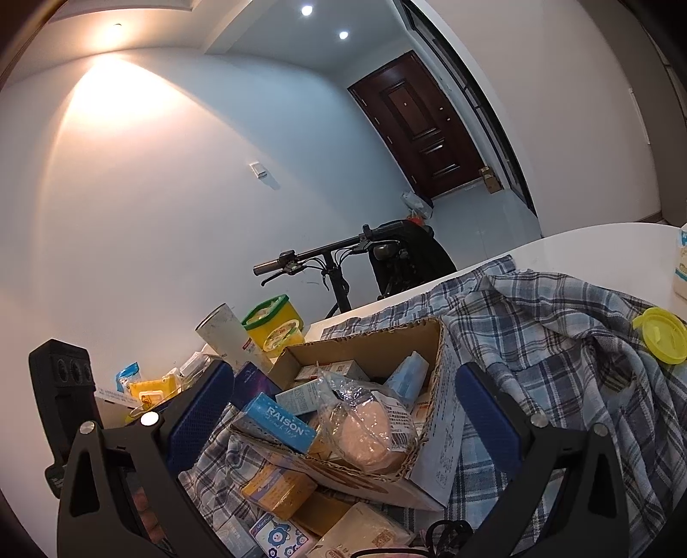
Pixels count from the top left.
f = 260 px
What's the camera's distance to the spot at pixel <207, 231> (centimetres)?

~96.5 cm

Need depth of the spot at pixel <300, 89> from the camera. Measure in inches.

~79.4 in

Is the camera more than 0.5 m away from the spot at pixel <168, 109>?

yes

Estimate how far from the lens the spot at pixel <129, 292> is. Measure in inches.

~25.6 in

